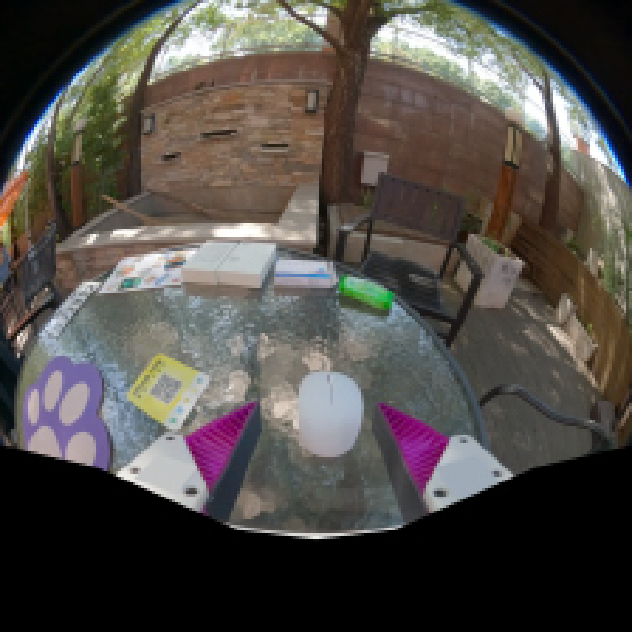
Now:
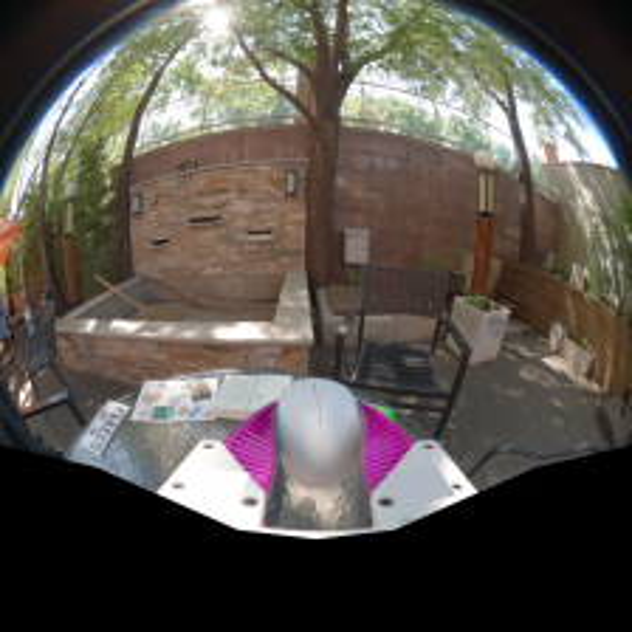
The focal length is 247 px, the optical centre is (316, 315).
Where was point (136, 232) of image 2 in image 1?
[147, 150]
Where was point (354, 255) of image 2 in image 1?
[370, 177]
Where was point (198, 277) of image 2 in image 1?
[207, 189]
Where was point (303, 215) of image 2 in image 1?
[321, 133]
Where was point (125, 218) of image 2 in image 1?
[136, 138]
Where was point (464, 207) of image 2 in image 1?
[489, 155]
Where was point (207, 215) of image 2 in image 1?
[221, 129]
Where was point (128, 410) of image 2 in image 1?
[98, 286]
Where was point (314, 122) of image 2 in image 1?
[341, 51]
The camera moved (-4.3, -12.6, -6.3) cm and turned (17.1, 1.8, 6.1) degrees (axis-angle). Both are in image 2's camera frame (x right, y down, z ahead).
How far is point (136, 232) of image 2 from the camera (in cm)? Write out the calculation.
In image 1: (147, 150)
Lens distortion: too large to triangulate
Estimated depth ≈ 271.4 cm
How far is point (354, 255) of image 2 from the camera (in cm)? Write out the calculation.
In image 1: (370, 177)
Lens distortion: too large to triangulate
Estimated depth ≈ 315.7 cm
